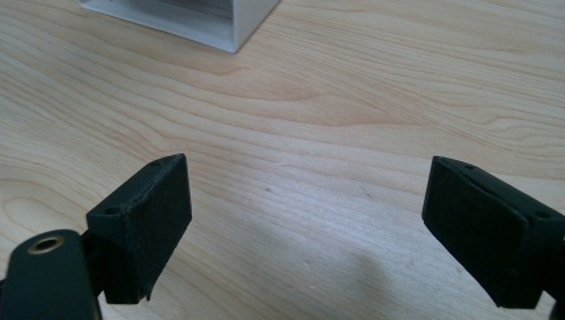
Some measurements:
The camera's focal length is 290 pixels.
- Quick sanity check: the box @ (237, 23) more than 7.5 centimetres out from the camera? Yes or no?
- Yes
- Give me the difference in range between the point at (157, 22) and the point at (441, 139), the first being farther. In cm, please. No need to be exact. Write numbers in words.
- Five centimetres
- From the viewpoint of this shot, is the point at (88, 203) under 6 centimetres away? Yes or no?
- No
- Roughly how far is the point at (344, 292) from the box @ (237, 23) in the actual scene in cm? No need to be exact. Write numbers in words.
- Sixteen centimetres
- Which is closest to the camera between the point at (127, 116) and the point at (344, 292)?
- The point at (344, 292)
- From where the camera sits, does the point at (192, 278) lie nearer than the point at (127, 16)? Yes or no?
- Yes
